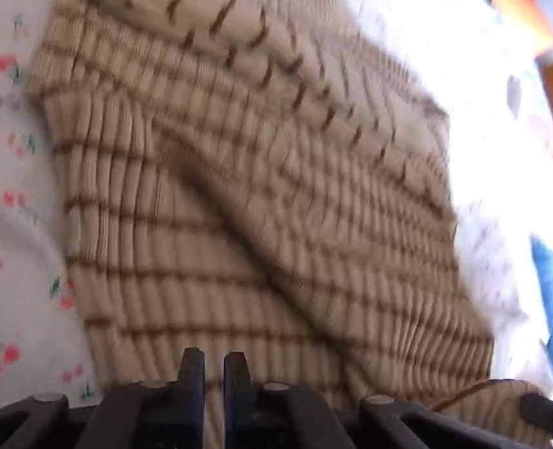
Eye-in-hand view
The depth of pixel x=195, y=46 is twenty-eight centimetres.
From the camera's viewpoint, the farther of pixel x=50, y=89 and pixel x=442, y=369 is pixel x=442, y=369.
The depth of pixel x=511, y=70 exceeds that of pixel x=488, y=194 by thirty-six centimetres.
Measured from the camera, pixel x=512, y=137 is sixty-eight centimetres away.
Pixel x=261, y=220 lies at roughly twenty-six centimetres from the camera.
